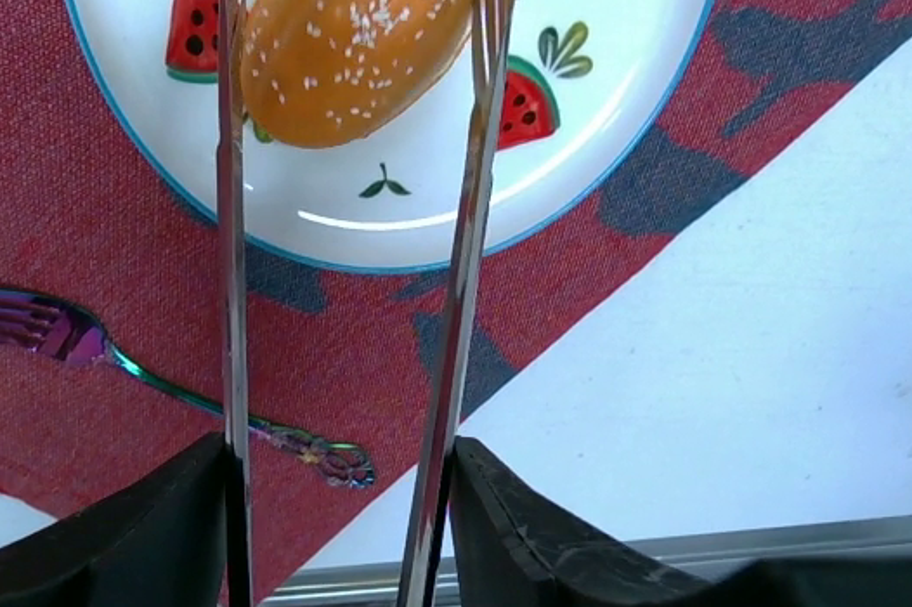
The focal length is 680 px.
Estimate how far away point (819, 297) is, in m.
0.330
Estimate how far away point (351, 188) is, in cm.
25.2
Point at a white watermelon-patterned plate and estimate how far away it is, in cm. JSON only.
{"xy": [604, 108], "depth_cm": 24.7}
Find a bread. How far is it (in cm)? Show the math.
Pixel: (352, 40)
Endpoints: (243, 50), (462, 50)
Span in the image = 462 - 243 = 219 px
Real span: about 6.4 cm
Depth = focal length * real span / span in the image = 680 * 6.4 / 219 = 19.9 cm
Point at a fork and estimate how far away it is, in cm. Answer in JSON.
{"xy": [85, 342], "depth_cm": 27.3}
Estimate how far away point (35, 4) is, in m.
0.207
